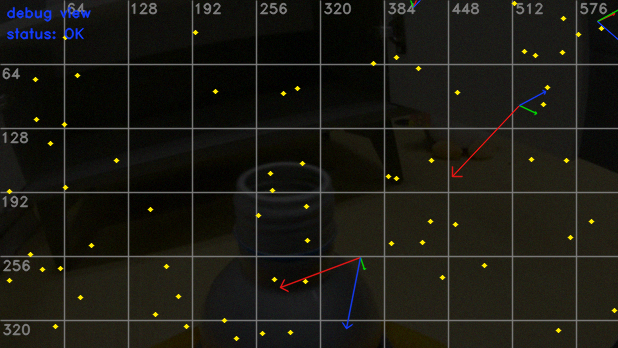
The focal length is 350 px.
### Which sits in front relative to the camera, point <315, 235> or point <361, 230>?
point <315, 235>

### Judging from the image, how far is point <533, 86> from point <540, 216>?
20.6 centimetres

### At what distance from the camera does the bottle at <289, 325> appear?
8.9 centimetres

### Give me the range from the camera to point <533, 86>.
21.5 centimetres

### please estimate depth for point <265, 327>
8.9 centimetres

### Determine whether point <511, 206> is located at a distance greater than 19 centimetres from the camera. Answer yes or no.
yes

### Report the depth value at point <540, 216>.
33.5 centimetres

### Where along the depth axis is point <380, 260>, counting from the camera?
31.0 centimetres

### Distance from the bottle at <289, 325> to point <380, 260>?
23.7 centimetres

